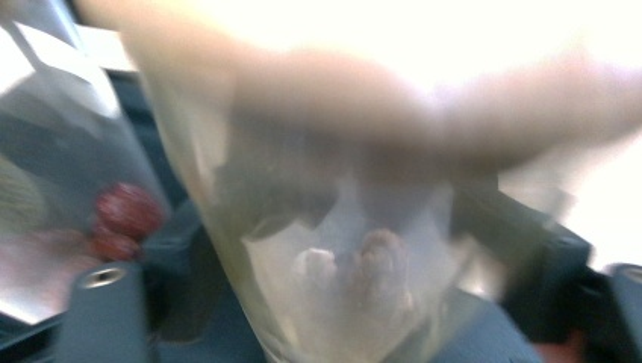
depth of pixel (97, 248)	13cm
pixel (24, 164) distance to camera	19cm
measured distance pixel (221, 338) to pixel (97, 248)	7cm
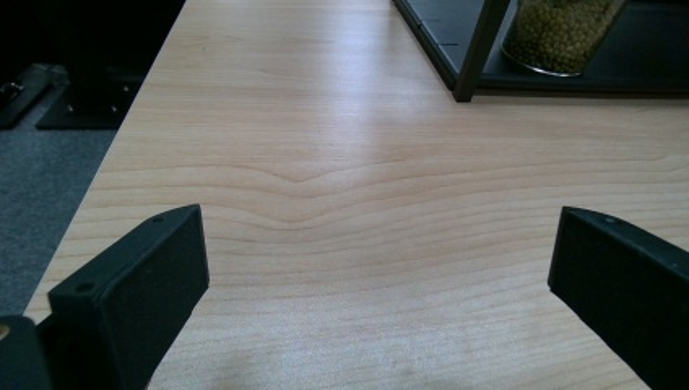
depth of pixel (593, 273)	8cm
pixel (475, 372) distance to camera	11cm
measured distance pixel (148, 277) to pixel (645, 304)	9cm
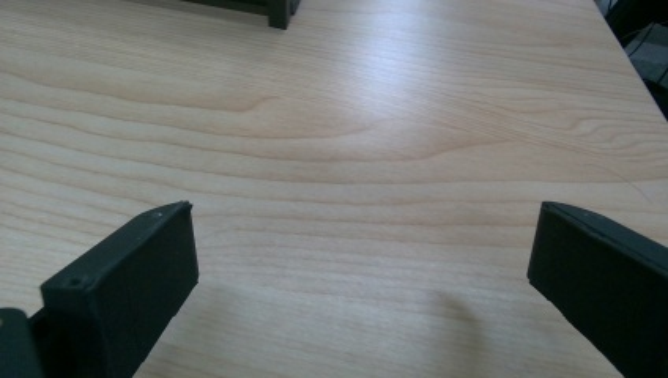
depth of pixel (51, 85)	14cm
pixel (432, 189) distance to camera	13cm
measured distance pixel (630, 221) to pixel (51, 85)	25cm
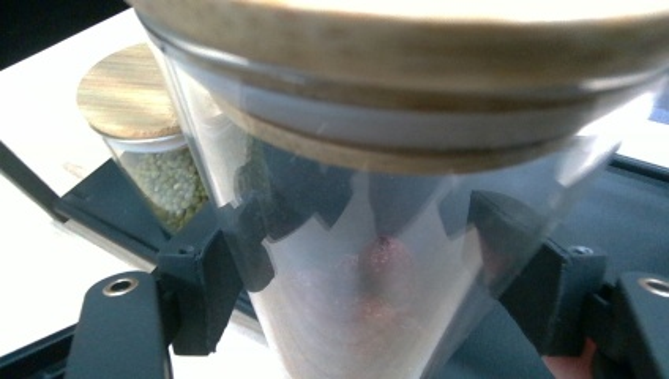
depth of pixel (169, 307)	7cm
pixel (198, 332) distance to camera	7cm
measured distance pixel (169, 307) to pixel (543, 330)	8cm
